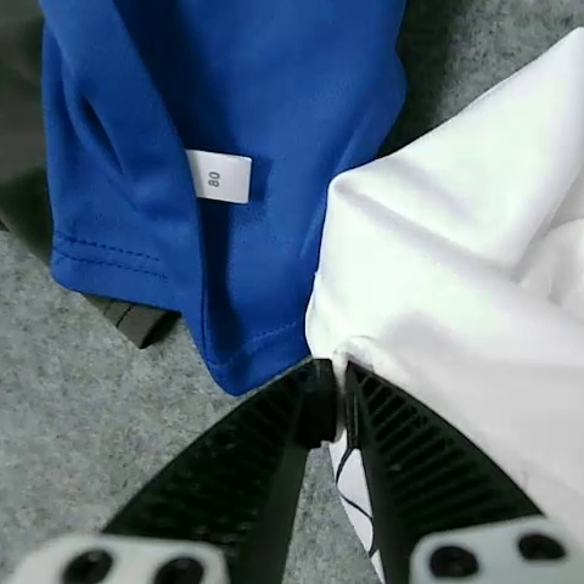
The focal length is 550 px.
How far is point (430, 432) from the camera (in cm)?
10.3
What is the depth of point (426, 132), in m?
0.185
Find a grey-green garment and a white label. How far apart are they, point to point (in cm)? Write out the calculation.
Grey-green garment: pixel (17, 207), depth ≈ 19.9 cm
White label: pixel (220, 175), depth ≈ 15.7 cm
Difference in the image plane ≈ 8.3 cm
Depth difference = 19.9 - 15.7 = 4.2 cm
Total distance = sqrt(difference in the image plane^2 + depth difference^2) = sqrt(8.3^2 + 4.2^2) = 9.3 cm
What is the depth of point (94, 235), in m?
0.177
